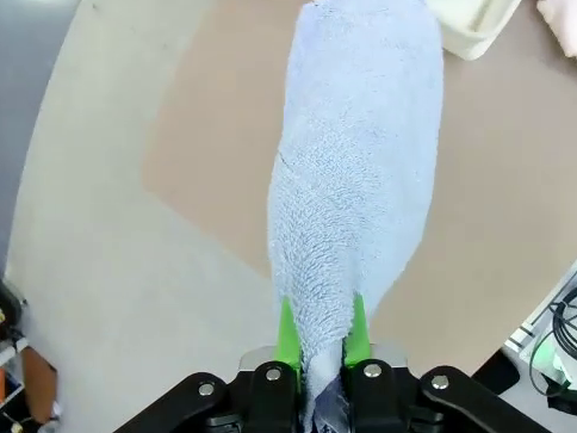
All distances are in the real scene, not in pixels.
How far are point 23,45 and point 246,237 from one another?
181.8 cm

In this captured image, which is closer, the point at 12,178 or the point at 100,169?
the point at 100,169

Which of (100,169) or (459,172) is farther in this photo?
(100,169)

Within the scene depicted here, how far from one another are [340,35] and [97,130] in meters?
1.702

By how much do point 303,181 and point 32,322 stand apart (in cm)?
261.2

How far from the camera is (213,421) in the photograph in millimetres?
102

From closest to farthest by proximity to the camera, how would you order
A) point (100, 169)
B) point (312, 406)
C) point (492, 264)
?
point (312, 406) → point (492, 264) → point (100, 169)

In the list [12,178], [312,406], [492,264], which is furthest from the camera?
[12,178]

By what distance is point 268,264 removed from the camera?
0.614m

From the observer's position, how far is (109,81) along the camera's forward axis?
157.4cm

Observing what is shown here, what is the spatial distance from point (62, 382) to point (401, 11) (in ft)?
9.143

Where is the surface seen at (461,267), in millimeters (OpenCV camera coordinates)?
(228, 68, 536)

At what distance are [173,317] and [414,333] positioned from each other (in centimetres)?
143.1

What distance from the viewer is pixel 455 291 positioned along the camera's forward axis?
54.7 centimetres

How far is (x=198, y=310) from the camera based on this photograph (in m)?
1.752

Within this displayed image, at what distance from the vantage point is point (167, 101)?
1.906ft

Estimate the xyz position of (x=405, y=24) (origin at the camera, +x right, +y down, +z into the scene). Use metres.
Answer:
(0.054, -0.089, 0.181)

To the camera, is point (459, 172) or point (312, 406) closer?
point (312, 406)

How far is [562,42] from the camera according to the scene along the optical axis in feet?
1.247

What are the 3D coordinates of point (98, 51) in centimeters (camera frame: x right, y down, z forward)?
(-77.8, -66.0, 155.1)

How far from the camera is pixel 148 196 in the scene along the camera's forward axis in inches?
65.35

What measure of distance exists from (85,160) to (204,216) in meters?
1.350

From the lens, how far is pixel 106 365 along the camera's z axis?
207.5cm
